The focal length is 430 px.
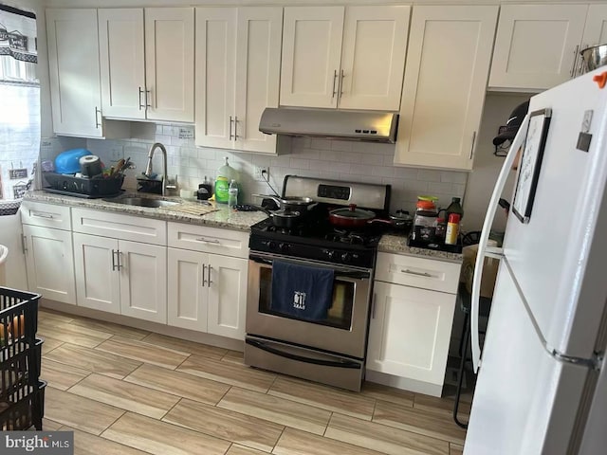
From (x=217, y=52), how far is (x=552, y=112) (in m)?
2.33

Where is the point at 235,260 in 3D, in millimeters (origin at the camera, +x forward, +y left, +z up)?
(2812, 439, -212)

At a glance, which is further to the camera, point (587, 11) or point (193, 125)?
point (193, 125)

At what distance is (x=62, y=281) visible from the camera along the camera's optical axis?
10.8 ft

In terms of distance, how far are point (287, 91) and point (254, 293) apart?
1.31m

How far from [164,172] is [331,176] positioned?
1.35 metres

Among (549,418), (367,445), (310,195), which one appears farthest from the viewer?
(310,195)

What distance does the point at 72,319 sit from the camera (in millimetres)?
3334

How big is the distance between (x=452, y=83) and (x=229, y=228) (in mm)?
1593

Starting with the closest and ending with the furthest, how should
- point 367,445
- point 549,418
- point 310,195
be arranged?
1. point 549,418
2. point 367,445
3. point 310,195

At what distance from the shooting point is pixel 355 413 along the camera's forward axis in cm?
248

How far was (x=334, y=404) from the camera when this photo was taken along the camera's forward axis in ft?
8.35

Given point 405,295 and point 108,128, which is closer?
point 405,295

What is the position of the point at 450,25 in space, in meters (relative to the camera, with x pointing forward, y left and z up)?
(2.44, -0.82, 1.14)

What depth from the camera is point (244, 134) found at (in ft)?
9.78

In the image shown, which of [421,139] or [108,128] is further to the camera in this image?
[108,128]

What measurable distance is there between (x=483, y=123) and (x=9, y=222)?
3.40 m

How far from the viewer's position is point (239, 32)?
2832 millimetres

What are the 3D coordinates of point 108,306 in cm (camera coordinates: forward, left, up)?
(320, 143, -58)

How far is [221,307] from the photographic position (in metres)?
2.92

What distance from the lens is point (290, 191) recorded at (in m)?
3.17

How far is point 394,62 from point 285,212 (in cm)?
112

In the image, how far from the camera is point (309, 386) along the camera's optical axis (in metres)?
2.70
